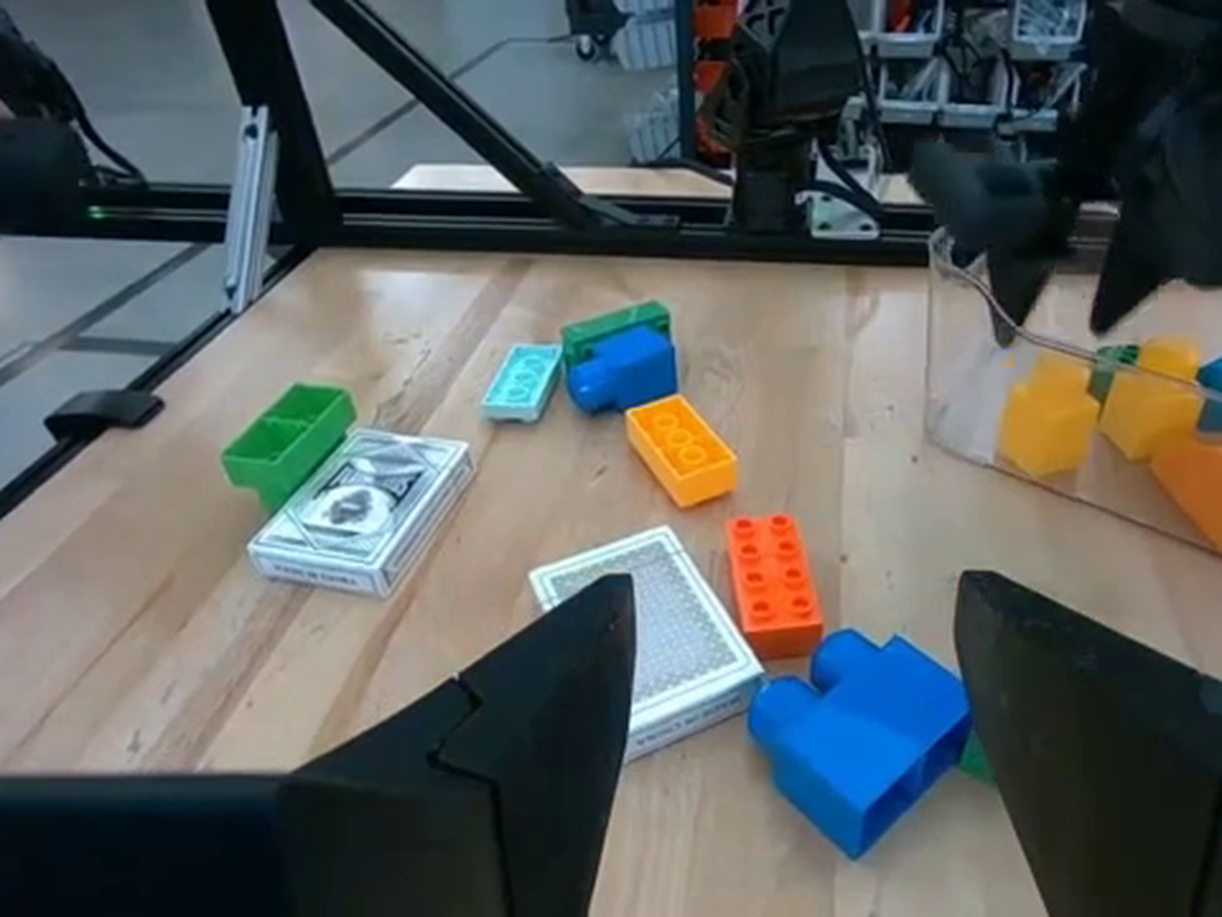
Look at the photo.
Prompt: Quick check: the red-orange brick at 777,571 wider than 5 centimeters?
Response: no

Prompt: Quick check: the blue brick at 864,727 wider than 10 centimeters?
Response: no

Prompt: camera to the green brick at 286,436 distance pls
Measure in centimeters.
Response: 40.6 centimeters

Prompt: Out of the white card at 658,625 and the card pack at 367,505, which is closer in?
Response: the white card

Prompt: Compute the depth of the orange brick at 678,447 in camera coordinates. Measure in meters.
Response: 0.409 meters

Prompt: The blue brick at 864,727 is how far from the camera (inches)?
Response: 10.8 inches

